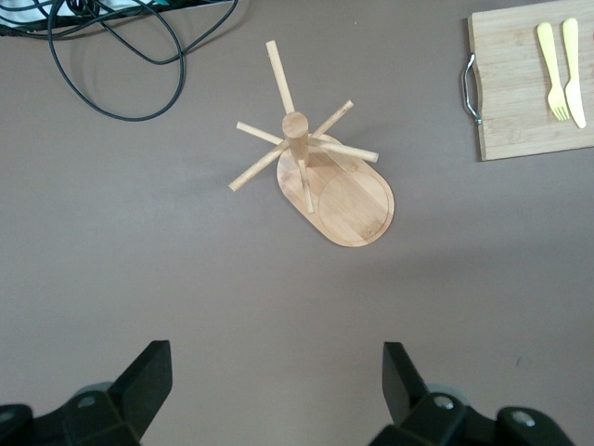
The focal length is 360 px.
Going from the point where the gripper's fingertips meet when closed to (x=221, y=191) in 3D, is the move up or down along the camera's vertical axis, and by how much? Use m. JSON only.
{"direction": "up", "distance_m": 0.123}

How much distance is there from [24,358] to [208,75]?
0.603 m

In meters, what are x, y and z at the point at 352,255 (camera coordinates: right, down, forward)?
(0.091, 0.049, 0.625)

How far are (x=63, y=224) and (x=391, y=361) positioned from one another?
67.3 centimetres

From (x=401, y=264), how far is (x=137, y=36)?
0.597 metres

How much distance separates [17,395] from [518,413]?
83.7 centimetres

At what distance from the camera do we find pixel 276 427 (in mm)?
648

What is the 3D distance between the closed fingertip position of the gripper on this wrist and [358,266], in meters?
0.476

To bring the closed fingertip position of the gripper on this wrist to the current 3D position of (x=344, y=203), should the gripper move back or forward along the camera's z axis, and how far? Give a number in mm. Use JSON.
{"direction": "forward", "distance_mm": 446}

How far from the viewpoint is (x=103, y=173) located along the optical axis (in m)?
0.624

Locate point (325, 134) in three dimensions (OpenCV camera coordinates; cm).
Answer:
(4.3, -15.8, 61.2)

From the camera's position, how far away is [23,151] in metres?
0.624

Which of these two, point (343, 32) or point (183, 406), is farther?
point (183, 406)

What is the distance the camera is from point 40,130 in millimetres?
621

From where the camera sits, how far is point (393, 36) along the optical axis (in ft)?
1.972

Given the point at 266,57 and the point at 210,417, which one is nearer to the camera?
the point at 266,57

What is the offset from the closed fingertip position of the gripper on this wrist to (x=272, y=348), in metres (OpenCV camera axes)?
(-0.039, 0.154, 0.474)

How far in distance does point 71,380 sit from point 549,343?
2.817 feet

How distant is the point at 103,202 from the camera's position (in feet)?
2.058

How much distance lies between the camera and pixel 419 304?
0.629 metres

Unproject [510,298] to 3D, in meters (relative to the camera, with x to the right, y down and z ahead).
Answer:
(0.368, 0.126, 0.625)

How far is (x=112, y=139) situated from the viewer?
0.620m

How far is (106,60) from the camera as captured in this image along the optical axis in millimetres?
612

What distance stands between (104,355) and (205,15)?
2.039 feet
